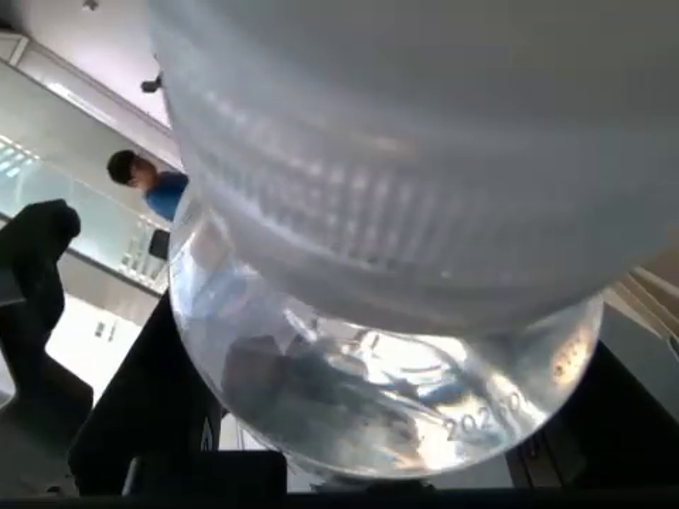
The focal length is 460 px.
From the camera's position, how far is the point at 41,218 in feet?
0.862

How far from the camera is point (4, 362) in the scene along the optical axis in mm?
251

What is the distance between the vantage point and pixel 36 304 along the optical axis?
0.822 feet

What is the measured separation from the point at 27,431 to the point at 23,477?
0.044 meters

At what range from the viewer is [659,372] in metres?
1.175

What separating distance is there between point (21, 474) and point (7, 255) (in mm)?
177

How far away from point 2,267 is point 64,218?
65 mm

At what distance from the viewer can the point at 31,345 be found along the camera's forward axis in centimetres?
26.3

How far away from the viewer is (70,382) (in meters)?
0.304

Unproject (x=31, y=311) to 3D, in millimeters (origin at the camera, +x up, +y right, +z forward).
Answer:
(-33, -179, 252)

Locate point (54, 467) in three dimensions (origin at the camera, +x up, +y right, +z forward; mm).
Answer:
(-147, -196, 300)

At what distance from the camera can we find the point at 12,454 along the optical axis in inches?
11.38

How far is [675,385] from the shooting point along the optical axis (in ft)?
3.720
